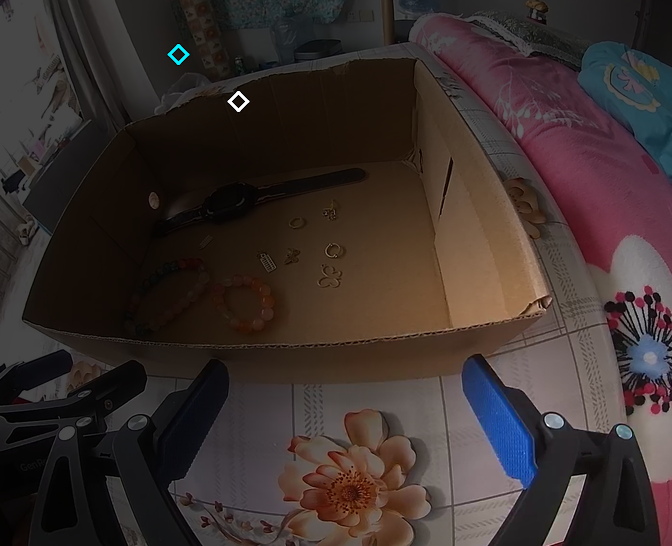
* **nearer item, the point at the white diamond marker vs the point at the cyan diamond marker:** The point at the white diamond marker.
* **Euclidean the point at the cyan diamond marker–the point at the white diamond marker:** 1918 millimetres.
